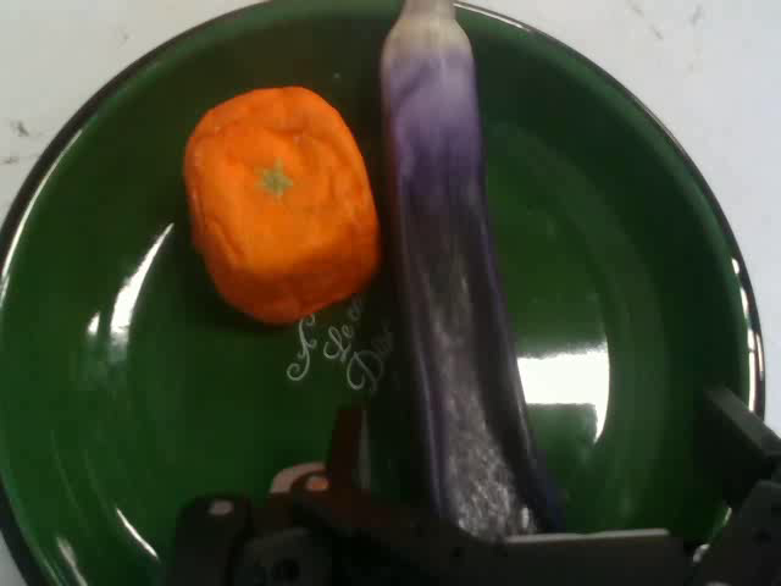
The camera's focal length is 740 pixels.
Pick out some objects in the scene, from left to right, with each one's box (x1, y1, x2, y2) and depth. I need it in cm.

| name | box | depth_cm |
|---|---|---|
| green plate | [0, 0, 764, 586] | 22.6 |
| purple eggplant | [381, 0, 563, 538] | 19.7 |

